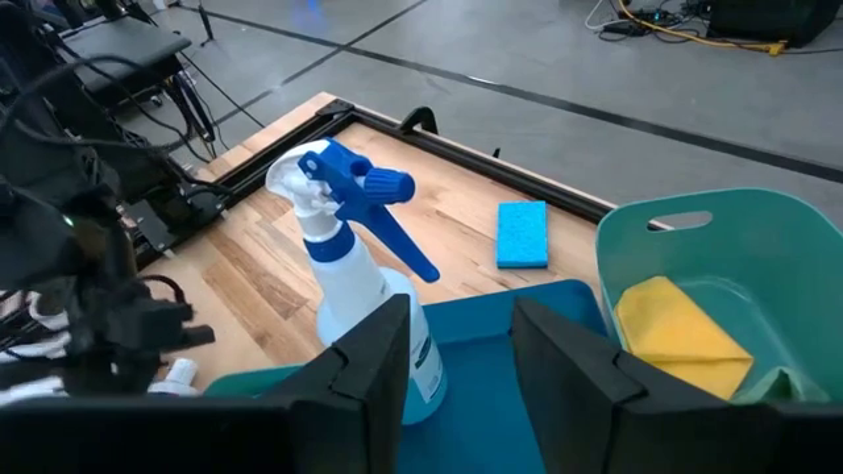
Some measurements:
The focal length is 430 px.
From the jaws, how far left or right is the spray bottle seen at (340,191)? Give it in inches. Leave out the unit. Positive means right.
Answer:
-2.1
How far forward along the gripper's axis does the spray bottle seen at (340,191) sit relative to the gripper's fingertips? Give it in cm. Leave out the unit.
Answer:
11.8
